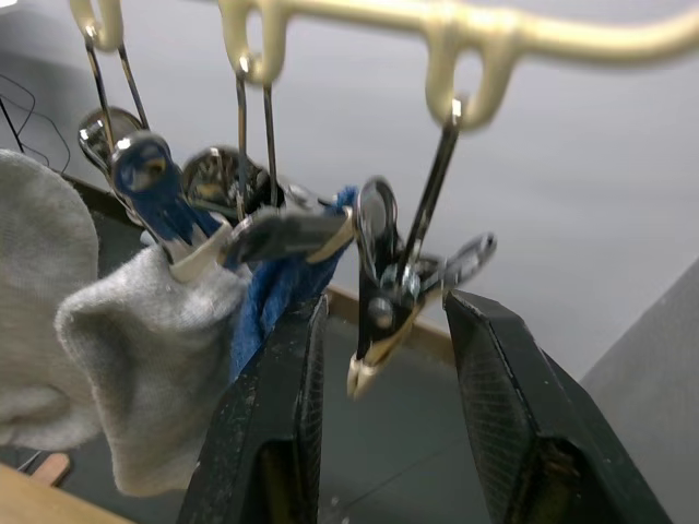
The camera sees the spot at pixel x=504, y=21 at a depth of 9.5 centimetres.
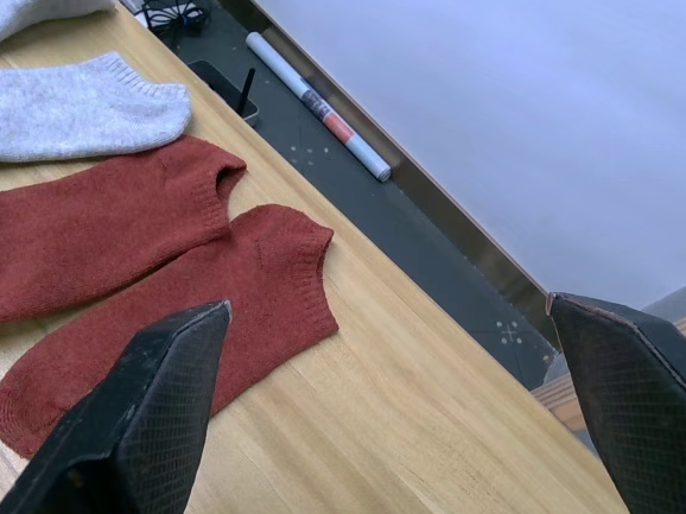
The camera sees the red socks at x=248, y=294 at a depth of 26.8 centimetres.
